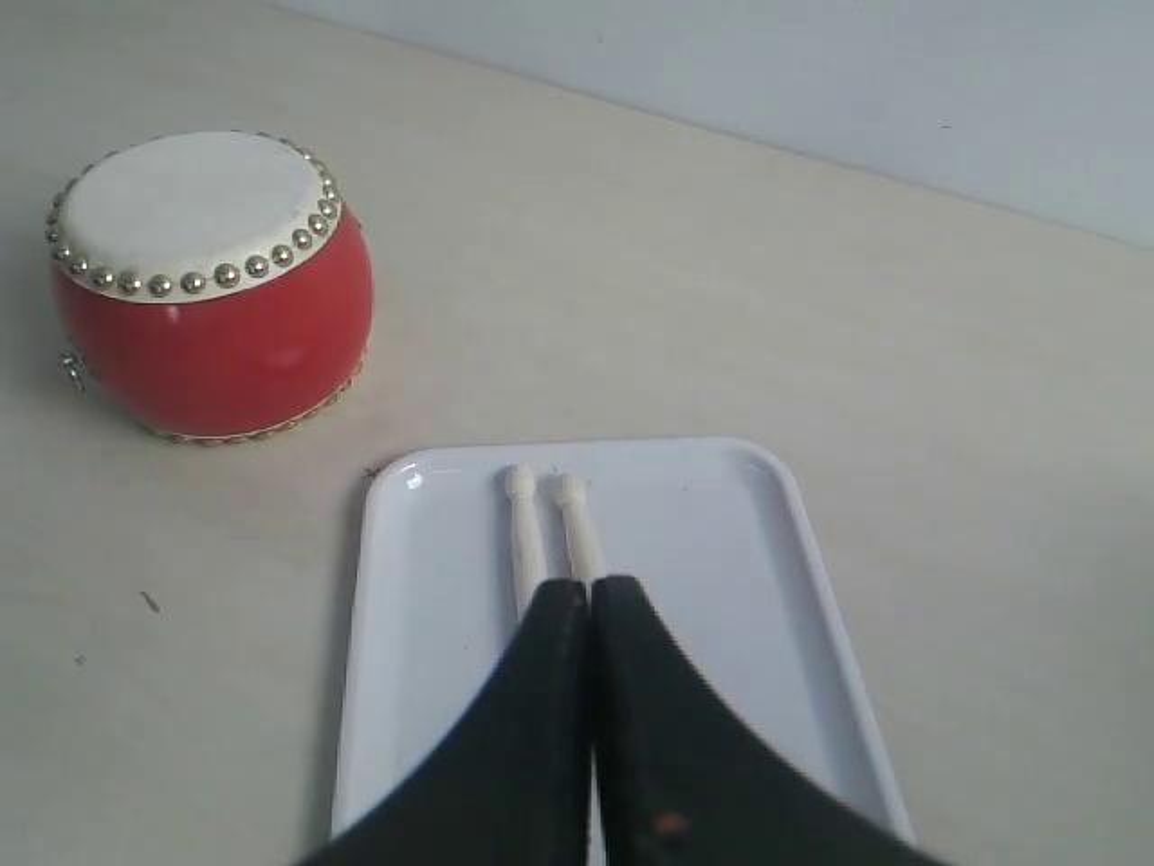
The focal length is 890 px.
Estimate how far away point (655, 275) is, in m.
0.53
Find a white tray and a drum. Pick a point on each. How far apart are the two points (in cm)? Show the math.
White tray: at (698, 518), depth: about 40.6 cm
Drum: at (213, 278), depth: about 36.2 cm
Offset across the image: about 22.8 cm
Depth offset = 40.6 - 36.2 = 4.4 cm
Total distance = sqrt(offset across the image^2 + depth offset^2) = sqrt(22.8^2 + 4.4^2) = 23.2 cm
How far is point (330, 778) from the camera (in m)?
0.32
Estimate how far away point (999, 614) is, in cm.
37.8
